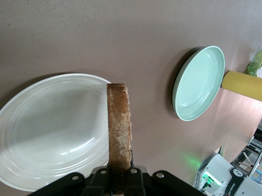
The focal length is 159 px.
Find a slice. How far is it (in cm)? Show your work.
Location: (119, 135)
Endpoints: (108, 139), (131, 139)
Span in the image = 131 − 108 = 23 px
Physical span ≈ 1.8 cm
Depth = focal length × physical span / span in the image = 159 × 1.8 / 23 = 12.4 cm
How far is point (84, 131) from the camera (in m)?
0.269
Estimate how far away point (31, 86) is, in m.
0.179
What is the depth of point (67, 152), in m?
0.263
